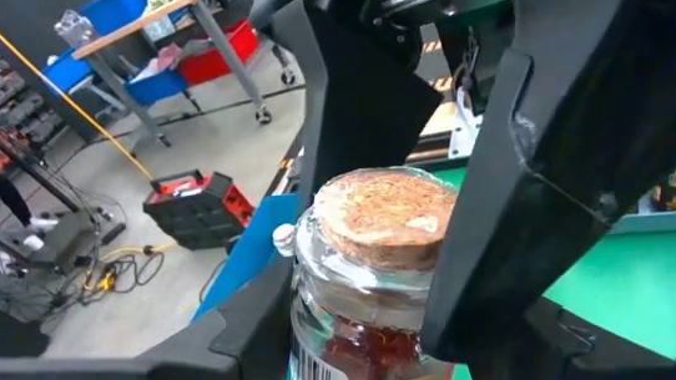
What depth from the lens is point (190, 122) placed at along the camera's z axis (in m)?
3.95

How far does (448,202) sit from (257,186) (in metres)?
2.53

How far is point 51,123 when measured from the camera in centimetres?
495.1

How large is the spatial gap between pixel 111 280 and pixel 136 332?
23.19 inches

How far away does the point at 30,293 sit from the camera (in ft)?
8.37

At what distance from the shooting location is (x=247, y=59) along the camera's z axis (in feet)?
10.38

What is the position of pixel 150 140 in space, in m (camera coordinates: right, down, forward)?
(-1.884, -0.499, 4.072)

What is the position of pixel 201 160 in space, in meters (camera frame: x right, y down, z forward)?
(-1.080, -0.235, 3.211)

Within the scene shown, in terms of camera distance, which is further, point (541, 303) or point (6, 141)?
point (6, 141)

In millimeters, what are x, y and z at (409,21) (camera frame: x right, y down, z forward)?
(22, -51, 123)

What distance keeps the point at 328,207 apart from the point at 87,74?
4.04 metres

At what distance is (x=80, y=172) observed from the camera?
4.31 meters

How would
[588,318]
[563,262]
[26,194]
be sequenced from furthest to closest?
[26,194]
[588,318]
[563,262]

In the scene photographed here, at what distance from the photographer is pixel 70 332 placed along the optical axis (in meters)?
2.29

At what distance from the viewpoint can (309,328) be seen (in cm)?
7.9

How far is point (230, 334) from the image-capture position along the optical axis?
64 mm

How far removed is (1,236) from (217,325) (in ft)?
12.48

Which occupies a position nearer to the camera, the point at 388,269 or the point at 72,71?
the point at 388,269

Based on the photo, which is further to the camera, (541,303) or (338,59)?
(338,59)

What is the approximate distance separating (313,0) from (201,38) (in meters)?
3.49

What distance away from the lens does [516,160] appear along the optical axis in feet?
0.19

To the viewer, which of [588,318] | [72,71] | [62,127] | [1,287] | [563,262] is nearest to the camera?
[563,262]

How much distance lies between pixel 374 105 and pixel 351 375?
8.1 centimetres
